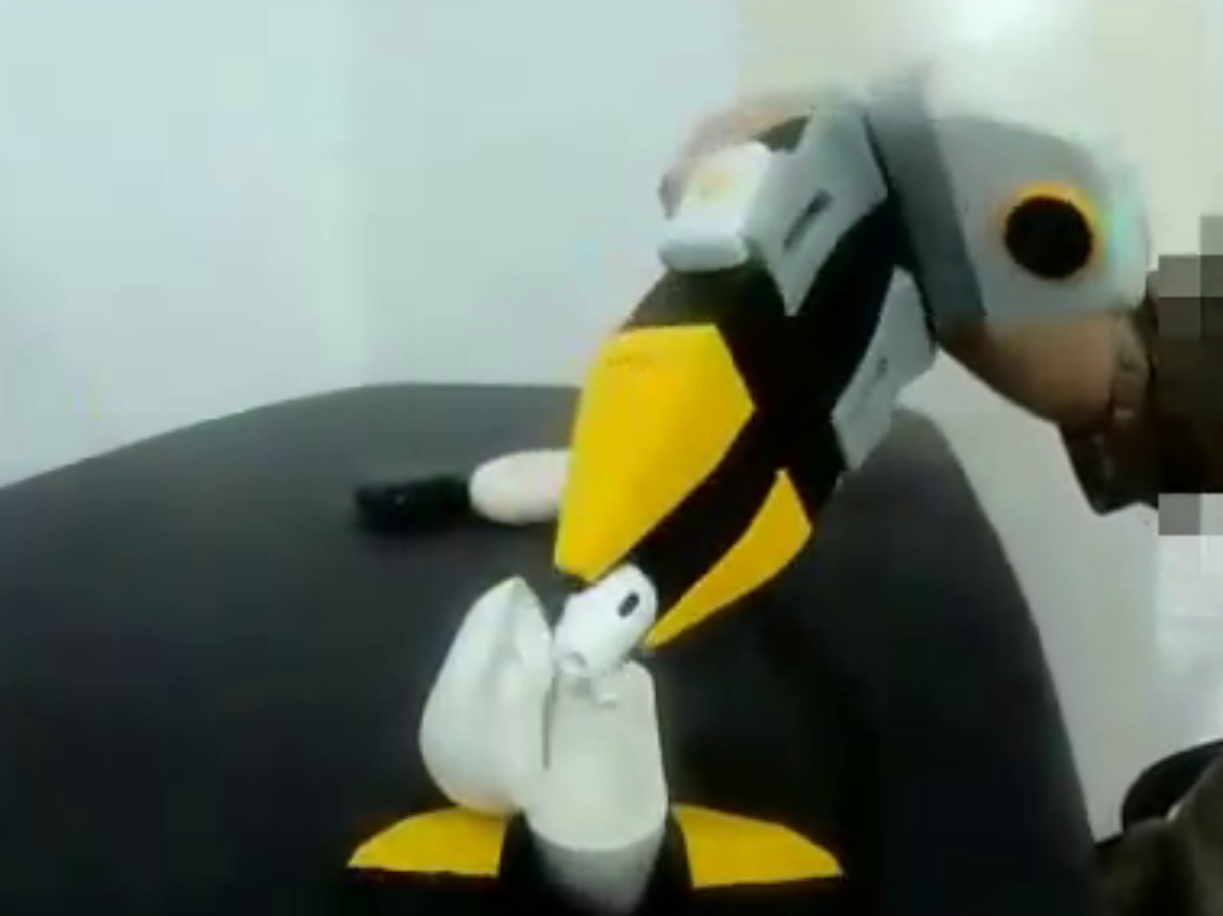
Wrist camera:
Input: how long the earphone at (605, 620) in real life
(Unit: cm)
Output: 2.1
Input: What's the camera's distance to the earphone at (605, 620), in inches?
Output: 4.6
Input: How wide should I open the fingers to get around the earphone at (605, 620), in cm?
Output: 1.4
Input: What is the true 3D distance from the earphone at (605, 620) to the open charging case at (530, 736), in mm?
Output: 25
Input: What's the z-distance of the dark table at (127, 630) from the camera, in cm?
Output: 20.6
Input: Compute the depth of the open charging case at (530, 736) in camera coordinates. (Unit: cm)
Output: 10.0
